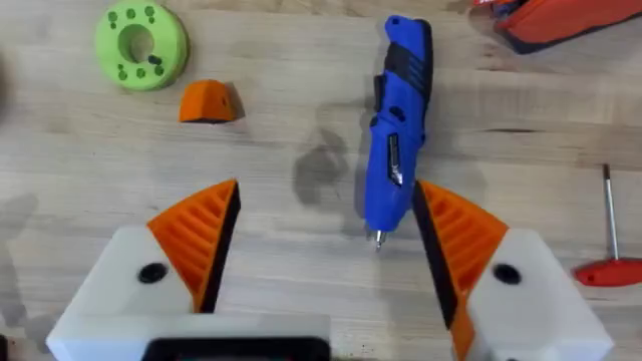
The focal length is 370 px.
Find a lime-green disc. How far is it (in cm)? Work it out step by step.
Pixel: (132, 16)
Endpoints: (95, 45), (187, 45)
Size in the image = 187 − 95 = 92 px
Real size ≈ 9.0 cm
Depth = focal length × real size / size in the image = 370 × 9.0 / 92 = 36.2 cm
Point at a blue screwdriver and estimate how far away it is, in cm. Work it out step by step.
Pixel: (404, 81)
Endpoints: (389, 231), (409, 19)
Size in the image = √((409 − 389)² + (231 − 19)²) = 213 px
Real size ≈ 19.7 cm
Depth = focal length × real size / size in the image = 370 × 19.7 / 213 = 34.2 cm
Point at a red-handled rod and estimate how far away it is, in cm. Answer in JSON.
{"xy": [614, 272], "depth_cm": 37.2}
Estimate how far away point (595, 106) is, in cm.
36.5
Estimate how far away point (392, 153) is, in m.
0.340
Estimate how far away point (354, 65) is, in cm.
37.3
